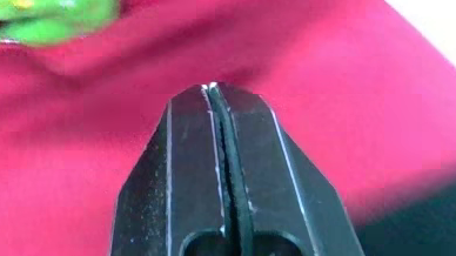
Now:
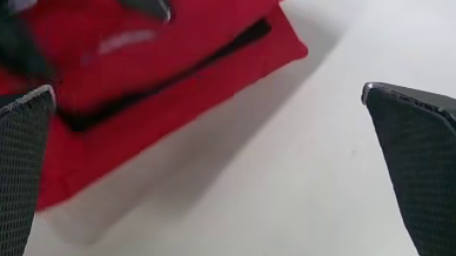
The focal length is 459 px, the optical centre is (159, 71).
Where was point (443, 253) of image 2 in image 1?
on the gripper
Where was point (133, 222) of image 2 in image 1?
out of view
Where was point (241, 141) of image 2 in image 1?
out of view
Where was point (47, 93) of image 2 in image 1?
on the gripper
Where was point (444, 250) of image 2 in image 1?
on the gripper
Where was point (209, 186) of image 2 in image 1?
out of view
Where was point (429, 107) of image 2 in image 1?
on the gripper
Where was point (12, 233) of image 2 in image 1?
on the gripper
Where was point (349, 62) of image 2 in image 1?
out of view
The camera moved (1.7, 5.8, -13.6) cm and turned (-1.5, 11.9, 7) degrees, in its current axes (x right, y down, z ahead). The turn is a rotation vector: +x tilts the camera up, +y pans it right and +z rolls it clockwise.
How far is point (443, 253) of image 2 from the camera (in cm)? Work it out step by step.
Match in image 1: it moves with the camera, so can't triangulate
Estimated depth ≈ 7.5 cm
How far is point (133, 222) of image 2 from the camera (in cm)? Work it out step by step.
Match in image 1: out of view, so can't triangulate
Estimated depth ≈ 20.7 cm
